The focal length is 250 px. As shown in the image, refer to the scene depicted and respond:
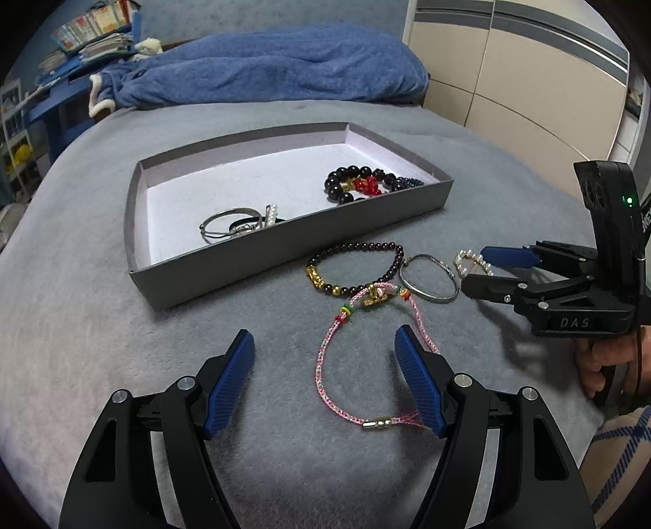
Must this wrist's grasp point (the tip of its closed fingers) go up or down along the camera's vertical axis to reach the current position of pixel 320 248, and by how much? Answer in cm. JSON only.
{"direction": "up", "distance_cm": 4.9}

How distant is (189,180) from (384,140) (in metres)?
0.25

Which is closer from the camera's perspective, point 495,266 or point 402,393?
point 402,393

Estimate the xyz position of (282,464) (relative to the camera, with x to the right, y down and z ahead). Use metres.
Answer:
(-0.019, 0.086, 0.084)

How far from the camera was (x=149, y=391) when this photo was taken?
0.10 meters

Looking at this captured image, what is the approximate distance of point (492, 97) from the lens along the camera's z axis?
94.5 cm

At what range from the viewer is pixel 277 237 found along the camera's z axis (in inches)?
5.62

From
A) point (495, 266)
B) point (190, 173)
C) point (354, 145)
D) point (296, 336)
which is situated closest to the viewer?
point (296, 336)

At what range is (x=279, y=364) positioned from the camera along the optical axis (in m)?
0.12

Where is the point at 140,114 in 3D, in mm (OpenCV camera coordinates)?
(-608, -506, 534)

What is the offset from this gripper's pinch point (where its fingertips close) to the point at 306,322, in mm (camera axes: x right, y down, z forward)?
(-11, -5, 8)

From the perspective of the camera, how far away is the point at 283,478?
0.08 metres

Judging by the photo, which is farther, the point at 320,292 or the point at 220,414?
the point at 320,292

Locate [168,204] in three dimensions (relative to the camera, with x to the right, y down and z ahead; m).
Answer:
(-0.153, -0.062, 0.203)

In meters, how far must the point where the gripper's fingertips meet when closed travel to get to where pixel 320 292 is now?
0.03

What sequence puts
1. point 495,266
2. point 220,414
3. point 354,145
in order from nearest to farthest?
point 220,414 → point 495,266 → point 354,145

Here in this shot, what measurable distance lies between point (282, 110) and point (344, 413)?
0.62 meters

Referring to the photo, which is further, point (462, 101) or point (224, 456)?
point (462, 101)

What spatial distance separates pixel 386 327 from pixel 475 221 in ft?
0.64

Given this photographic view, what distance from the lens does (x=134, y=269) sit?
107mm

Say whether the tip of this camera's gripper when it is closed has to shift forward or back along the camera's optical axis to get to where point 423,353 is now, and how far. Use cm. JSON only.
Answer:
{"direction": "back", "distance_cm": 3.9}

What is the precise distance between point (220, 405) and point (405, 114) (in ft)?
3.01

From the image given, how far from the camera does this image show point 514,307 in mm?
130

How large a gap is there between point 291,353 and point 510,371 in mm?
141

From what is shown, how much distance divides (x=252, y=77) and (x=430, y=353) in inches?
38.96

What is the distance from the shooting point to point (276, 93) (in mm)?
746

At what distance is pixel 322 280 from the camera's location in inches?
6.15
